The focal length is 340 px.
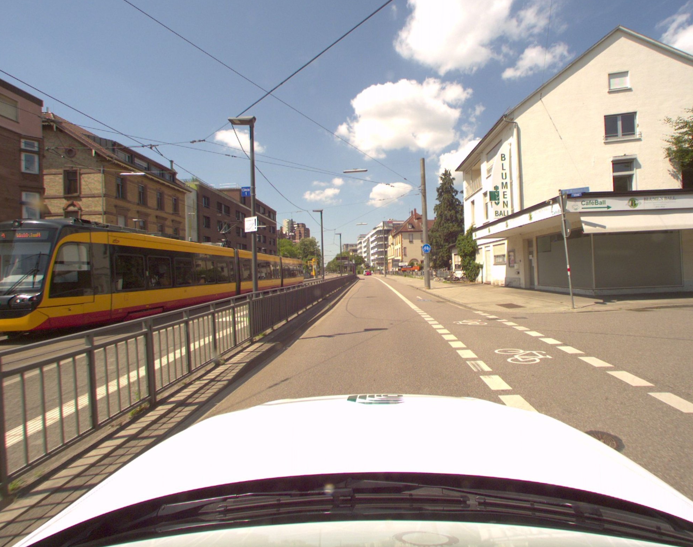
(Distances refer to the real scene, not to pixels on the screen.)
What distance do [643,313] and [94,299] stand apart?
52.5 ft

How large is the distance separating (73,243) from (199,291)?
7076mm

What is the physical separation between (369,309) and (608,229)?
27.8 feet

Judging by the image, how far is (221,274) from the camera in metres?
21.2

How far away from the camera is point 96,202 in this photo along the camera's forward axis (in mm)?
31748

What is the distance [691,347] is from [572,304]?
615 cm

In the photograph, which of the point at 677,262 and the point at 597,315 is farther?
the point at 677,262

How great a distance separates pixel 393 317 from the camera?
10.5 meters

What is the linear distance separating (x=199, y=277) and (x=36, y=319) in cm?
1252

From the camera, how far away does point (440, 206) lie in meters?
49.6

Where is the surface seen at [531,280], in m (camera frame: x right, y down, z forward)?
(10.32, 0.40, 18.21)

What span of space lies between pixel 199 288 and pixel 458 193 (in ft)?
138

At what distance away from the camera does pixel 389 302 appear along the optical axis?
53.2 feet

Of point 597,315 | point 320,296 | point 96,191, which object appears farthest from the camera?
point 96,191

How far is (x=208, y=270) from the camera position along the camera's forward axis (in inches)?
734

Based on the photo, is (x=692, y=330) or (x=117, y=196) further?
(x=117, y=196)

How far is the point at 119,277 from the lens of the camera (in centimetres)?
1248

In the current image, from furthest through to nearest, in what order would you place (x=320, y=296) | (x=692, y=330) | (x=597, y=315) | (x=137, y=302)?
(x=320, y=296)
(x=137, y=302)
(x=597, y=315)
(x=692, y=330)

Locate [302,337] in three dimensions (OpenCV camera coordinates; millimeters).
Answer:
(-981, 1448, 7948)

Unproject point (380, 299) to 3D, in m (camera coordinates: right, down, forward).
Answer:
(1.85, 1.35, 17.87)

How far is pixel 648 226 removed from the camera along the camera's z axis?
10255mm

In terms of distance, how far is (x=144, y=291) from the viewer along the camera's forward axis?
1326 cm
